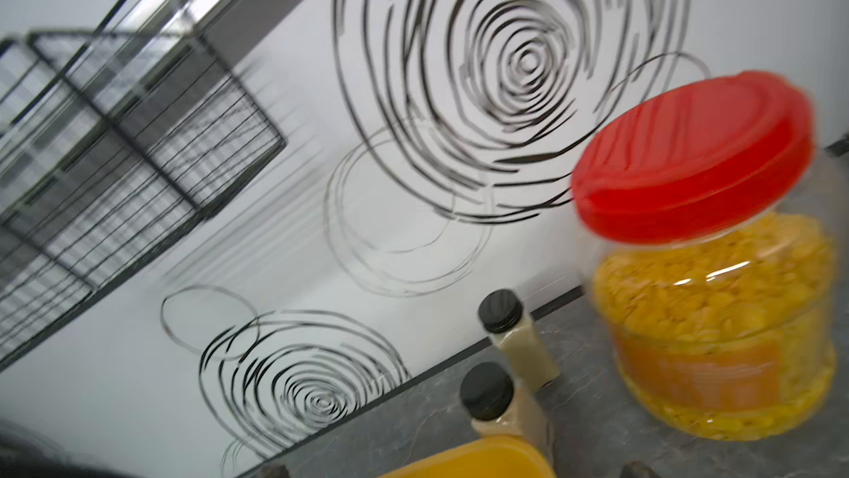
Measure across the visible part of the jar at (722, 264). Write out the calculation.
Real size: about 21.6 cm
Edges: (687, 85), (757, 438)
Size in the image = sqrt((757 - 687)^2 + (438 - 85)^2) = 360 px
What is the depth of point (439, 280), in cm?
43.7
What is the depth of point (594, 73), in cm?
32.8
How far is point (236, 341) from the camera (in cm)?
46.4
